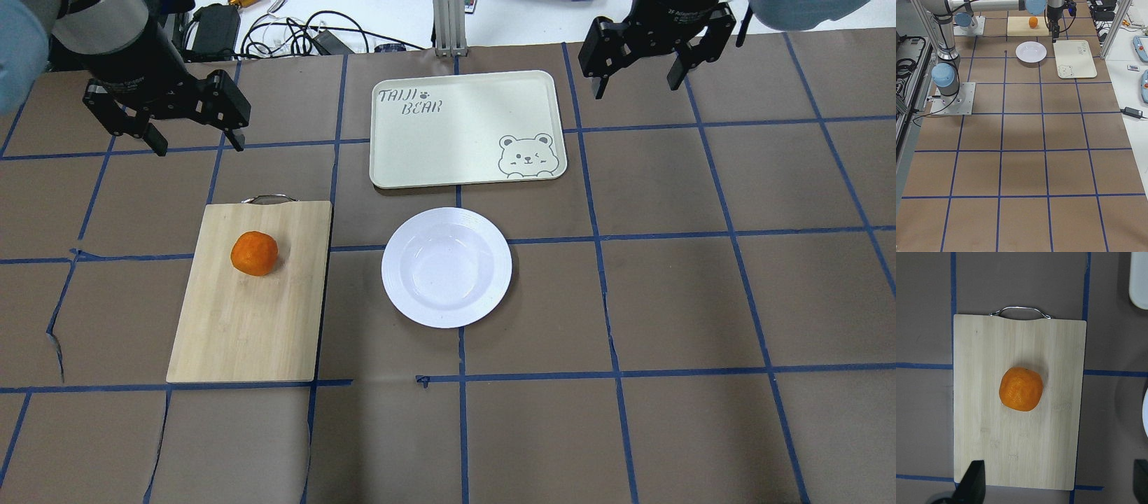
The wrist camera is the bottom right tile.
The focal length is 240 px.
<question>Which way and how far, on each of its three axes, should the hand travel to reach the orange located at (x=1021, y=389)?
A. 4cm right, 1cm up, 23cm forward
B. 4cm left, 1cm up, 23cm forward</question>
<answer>B.</answer>
